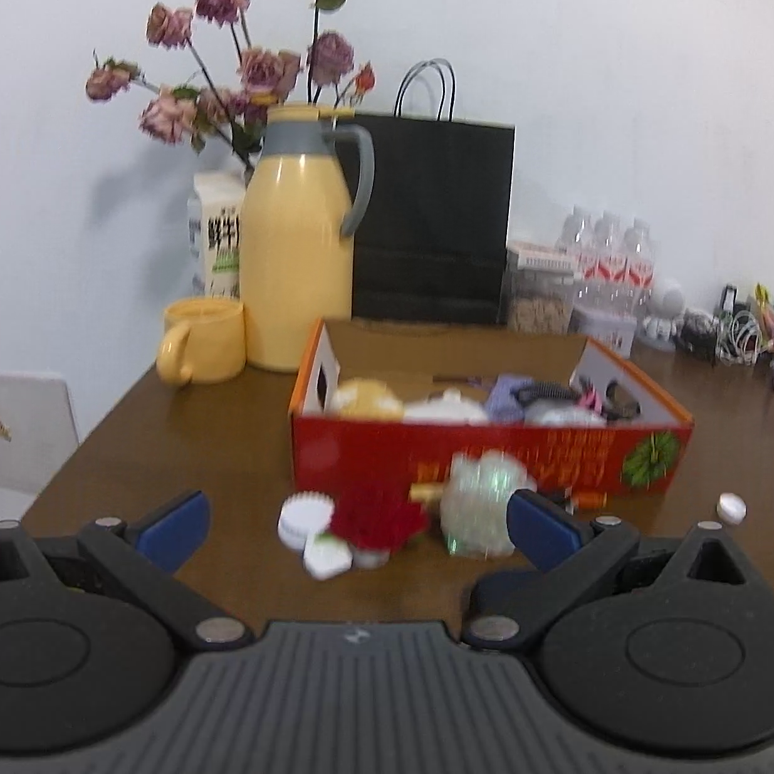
Reading the picture like a line of English text, which of the red flower at (x=373, y=517) or the yellow mug would you reach first?
A: the yellow mug
B: the red flower

A

If a cord tied at the lens exactly reached the yellow mug, would it be too short for the red flower at (x=373, y=517)?
A: no
B: yes

A

Would a depth camera at this viewpoint give the yellow jug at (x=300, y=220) a greater depth reading than the red flower at (x=373, y=517)?
A: yes
B: no

A

If the hand sits mid-frame, which side of it, right or left, has more room to spare because of the yellow mug?
A: left
B: right

B

Suppose a drawer is sized exactly for the red flower at (x=373, y=517). Could the yellow jug go in it?
A: no
B: yes

A

